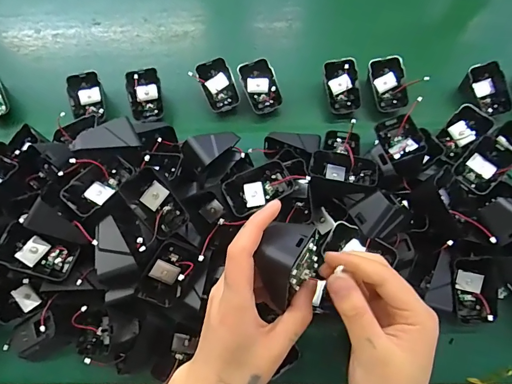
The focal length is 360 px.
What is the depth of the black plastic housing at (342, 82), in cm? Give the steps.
Endpoints: (339, 59), (345, 114)
Physical span: about 7.4 cm
Span in the image = sqrt((345 - 339)^2 + (114 - 59)^2) = 55 px
Distance = focal length * physical span / span in the image = 360 * 7.4 / 55 = 48.4 cm
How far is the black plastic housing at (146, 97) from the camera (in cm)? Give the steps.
Endpoints: (140, 69), (150, 121)
Physical span: about 7.0 cm
Span in the image = sqrt((150 - 140)^2 + (121 - 69)^2) = 53 px
Distance = focal length * physical span / span in the image = 360 * 7.0 / 53 = 47.5 cm
